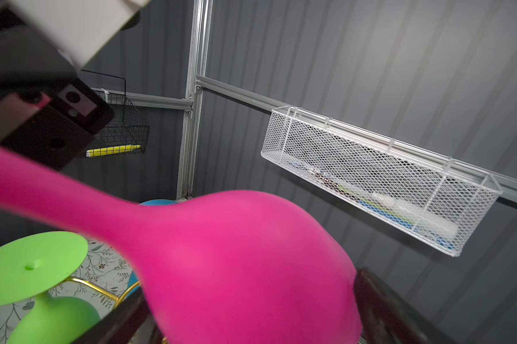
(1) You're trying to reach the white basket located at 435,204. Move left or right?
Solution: right
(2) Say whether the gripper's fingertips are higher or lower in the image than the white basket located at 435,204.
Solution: lower
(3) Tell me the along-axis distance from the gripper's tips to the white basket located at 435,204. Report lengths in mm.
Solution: 173 millimeters
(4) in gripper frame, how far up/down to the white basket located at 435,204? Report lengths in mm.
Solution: down 91 millimeters
